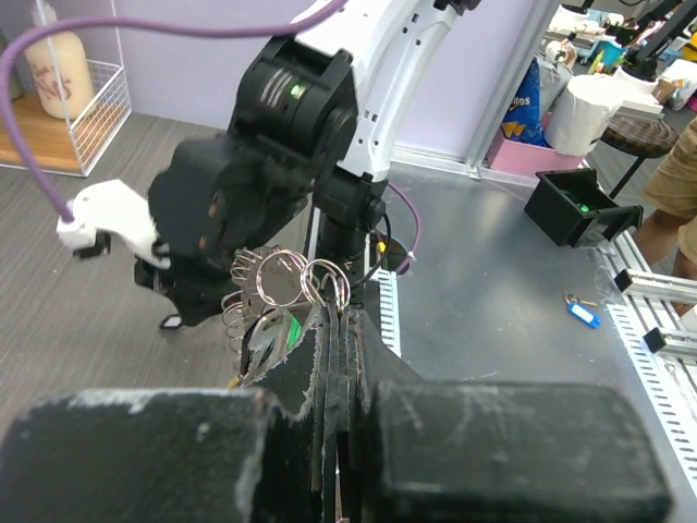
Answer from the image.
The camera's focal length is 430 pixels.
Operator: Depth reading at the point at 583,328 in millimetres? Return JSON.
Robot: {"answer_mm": 610}
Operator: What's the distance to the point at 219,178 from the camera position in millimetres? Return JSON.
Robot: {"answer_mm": 247}
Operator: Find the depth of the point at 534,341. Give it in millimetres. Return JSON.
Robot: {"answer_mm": 577}
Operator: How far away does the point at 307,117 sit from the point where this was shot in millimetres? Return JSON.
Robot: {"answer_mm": 269}
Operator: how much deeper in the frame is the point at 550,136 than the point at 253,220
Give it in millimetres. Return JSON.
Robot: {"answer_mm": 516}
